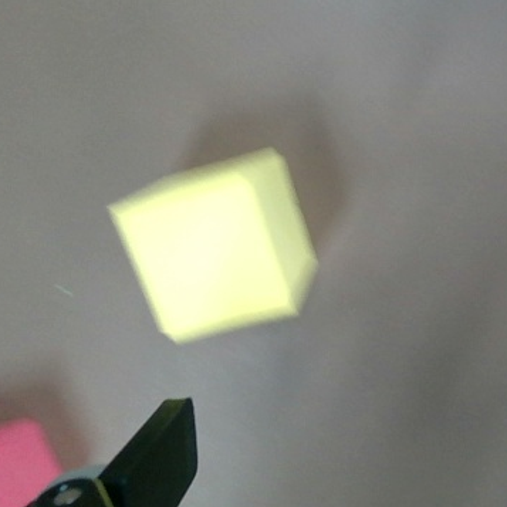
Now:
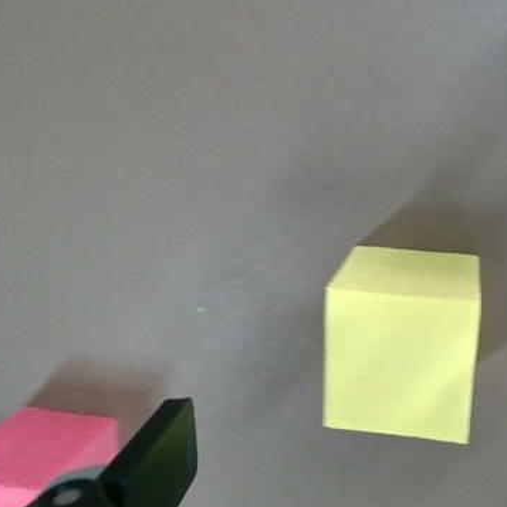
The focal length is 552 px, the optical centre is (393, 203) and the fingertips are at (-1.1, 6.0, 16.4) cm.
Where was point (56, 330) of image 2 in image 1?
out of view
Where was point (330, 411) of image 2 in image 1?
[163, 322]
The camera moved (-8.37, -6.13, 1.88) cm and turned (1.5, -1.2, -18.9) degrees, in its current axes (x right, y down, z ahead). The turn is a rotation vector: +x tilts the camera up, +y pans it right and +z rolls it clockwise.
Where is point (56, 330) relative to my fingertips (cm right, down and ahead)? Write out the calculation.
Match in image 1: out of view, so can't triangulate
Depth by eye ≈ 30.5 cm
Right of the camera ≈ -18.9 cm
Down from the camera ≈ 7.1 cm
Offset = (right, down, depth) - fingertips = (-18.9, 7.1, 30.5) - (-1.1, 6.0, 16.4) = (-17.8, 1.1, 14.1) cm
Between the fingers? no
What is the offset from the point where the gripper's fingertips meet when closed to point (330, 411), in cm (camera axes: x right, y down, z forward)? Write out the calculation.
Match in image 1: (163, 322)
Lens distortion: small
With the camera's turn undone = (163, 322) rotated by (-1.5, 1.2, 18.9) degrees = (147, 257)
Shift in x = 147 - 330 = -183 px
Pixels from centre = 147 - 393 = -246 px
Depth = (focal length * move right - pixels from centre * move ahead) / shift = (552 * (-8.37) - (-246) * 1.88) / (-183) = (-4620.24 - (-462.48)) / (-183) = -4157.76 / (-183) = 22.7 cm
Right of the camera = (x - centre x) * depth / focal length = (330 - 393) * 22.7 / 552 = -2.6 cm
Down from the camera = (y - centre y) * depth / focal length = (411 - 203) * 22.7 / 552 = 8.6 cm
Offset = (right, down, depth) - fingertips = (-2.6, 8.6, 22.7) - (-1.1, 6.0, 16.4) = (-1.5, 2.6, 6.3) cm
Between the fingers? no
